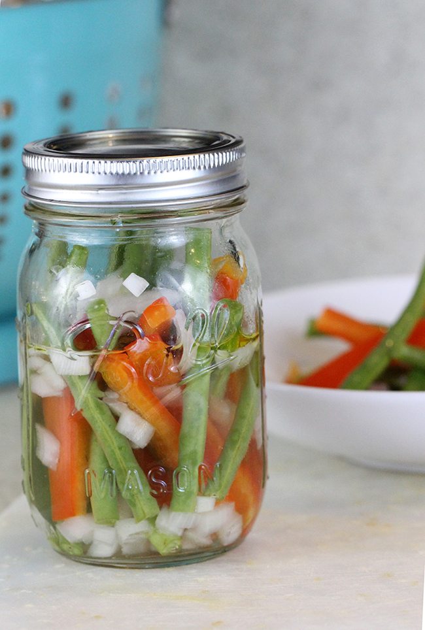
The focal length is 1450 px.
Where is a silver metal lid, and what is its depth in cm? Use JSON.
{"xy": [134, 168], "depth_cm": 45.1}
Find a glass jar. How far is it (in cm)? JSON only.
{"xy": [139, 348], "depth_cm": 46.2}
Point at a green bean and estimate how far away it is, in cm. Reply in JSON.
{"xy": [195, 375], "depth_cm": 46.9}
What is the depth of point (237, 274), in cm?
48.2
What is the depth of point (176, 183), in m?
0.457
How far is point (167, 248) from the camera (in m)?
0.467
